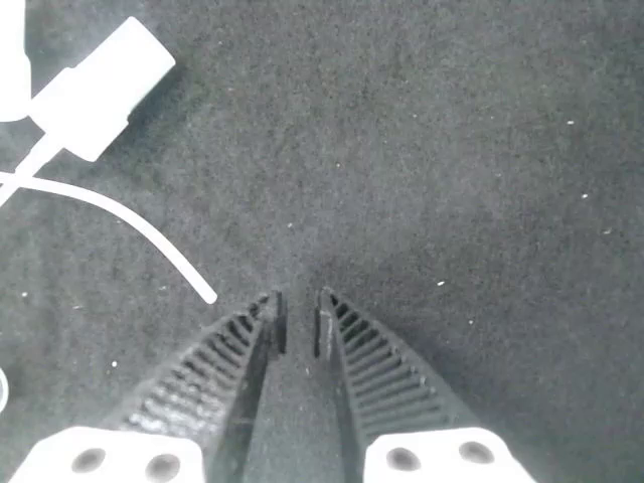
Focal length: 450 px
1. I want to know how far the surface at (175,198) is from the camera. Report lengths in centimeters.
Depth: 15.0 centimeters.
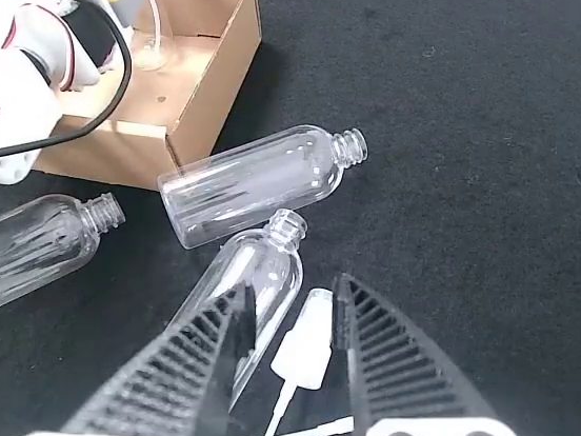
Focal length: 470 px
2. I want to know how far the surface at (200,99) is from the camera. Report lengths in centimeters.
Depth: 25.7 centimeters.
